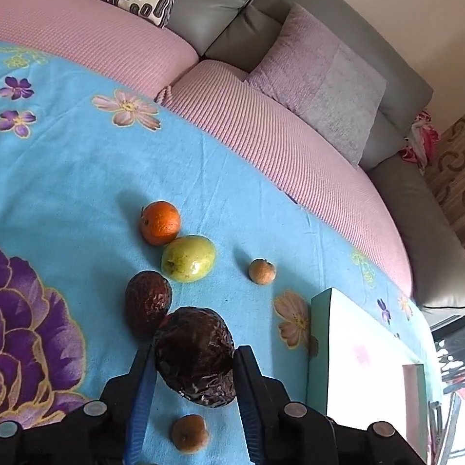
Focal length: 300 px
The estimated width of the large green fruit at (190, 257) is 4.2 cm.
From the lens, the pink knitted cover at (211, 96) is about 46.9 cm away.
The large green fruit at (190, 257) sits 22.0 cm from the camera.
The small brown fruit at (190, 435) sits 16.5 cm from the camera.
